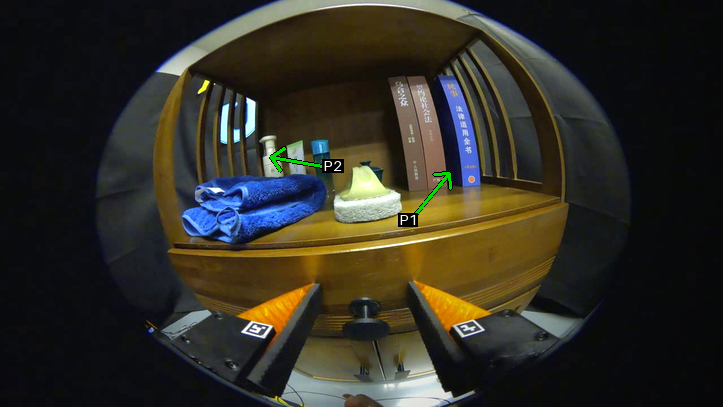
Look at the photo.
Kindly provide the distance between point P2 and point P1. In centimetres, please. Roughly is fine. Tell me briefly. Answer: Just about 40 cm.
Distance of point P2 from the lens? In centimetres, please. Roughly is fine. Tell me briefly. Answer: Roughly 38 cm.
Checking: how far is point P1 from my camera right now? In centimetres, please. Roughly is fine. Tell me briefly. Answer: I'd estimate 35 cm.
